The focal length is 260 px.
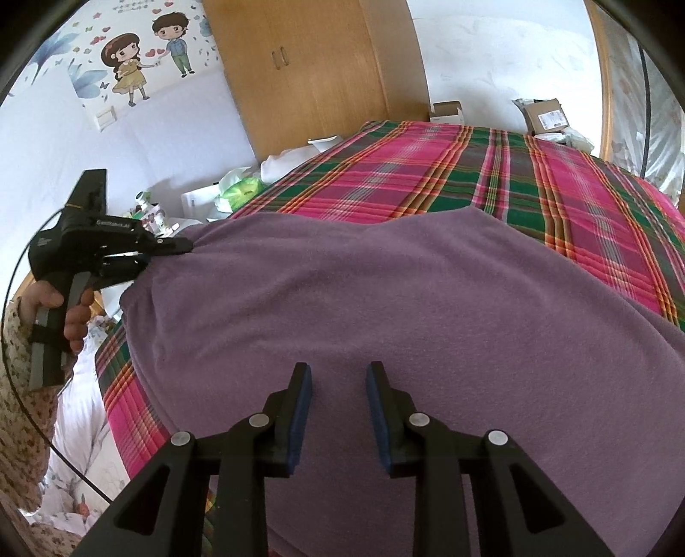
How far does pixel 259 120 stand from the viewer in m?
1.058

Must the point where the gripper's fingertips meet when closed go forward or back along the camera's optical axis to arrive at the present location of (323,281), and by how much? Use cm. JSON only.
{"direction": "forward", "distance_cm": 4.0}

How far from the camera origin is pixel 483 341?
118mm

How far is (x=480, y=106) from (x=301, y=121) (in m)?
0.914

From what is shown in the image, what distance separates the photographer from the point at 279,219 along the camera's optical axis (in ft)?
0.734

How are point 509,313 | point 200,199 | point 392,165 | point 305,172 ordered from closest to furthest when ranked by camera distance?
point 509,313
point 392,165
point 305,172
point 200,199

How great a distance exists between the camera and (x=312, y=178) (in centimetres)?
35.8

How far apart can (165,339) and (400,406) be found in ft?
0.597

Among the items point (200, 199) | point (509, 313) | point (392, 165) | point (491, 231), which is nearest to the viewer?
point (509, 313)

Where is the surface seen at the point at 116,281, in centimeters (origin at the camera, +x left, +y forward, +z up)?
(26.3, 22.7, 2.3)

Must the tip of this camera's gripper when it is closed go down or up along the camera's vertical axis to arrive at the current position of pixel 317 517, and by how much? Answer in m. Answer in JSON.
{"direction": "down", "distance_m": 0.060}

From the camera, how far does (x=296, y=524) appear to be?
0.086 meters

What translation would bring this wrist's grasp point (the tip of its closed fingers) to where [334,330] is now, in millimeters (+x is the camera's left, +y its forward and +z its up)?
(4, 18, 20)

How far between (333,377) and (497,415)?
8.2cm

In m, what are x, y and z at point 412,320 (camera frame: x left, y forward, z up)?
(-0.039, 0.137, -0.011)

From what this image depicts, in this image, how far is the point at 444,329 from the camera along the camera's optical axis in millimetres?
128

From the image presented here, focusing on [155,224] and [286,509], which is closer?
[286,509]

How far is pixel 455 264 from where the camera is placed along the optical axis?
5.99 inches

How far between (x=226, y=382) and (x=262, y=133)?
138.3 centimetres

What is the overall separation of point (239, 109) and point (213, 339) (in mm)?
1434

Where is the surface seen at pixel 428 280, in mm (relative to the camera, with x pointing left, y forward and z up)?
(-53, 151, 12)

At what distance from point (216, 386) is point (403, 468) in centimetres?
12.2

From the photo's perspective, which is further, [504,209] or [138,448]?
[504,209]

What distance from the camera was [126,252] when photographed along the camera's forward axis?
202mm

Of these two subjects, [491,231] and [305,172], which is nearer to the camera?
[491,231]

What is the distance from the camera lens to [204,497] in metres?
0.053

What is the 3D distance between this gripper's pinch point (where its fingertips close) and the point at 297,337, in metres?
0.036
